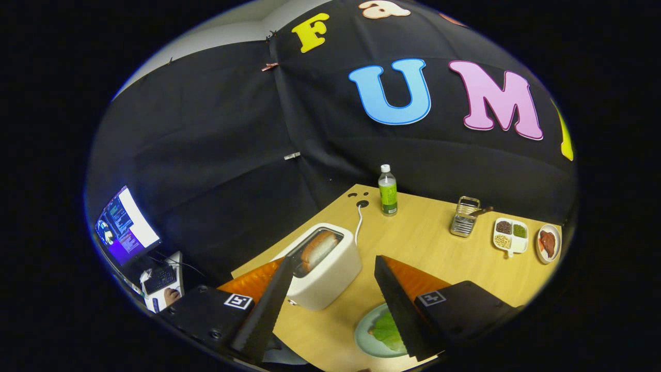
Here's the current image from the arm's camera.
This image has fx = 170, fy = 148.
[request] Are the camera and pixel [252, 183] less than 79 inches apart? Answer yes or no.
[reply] yes
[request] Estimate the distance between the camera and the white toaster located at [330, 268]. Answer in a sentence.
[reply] The white toaster located at [330, 268] has a depth from the camera of 11.0 inches.
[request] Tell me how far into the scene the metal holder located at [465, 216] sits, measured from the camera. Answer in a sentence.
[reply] From the viewpoint of this photo, the metal holder located at [465, 216] is 15.2 inches away.
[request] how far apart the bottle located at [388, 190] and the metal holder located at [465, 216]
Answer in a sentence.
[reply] A string stretched from the bottle located at [388, 190] to the metal holder located at [465, 216] would measure 11.2 inches.
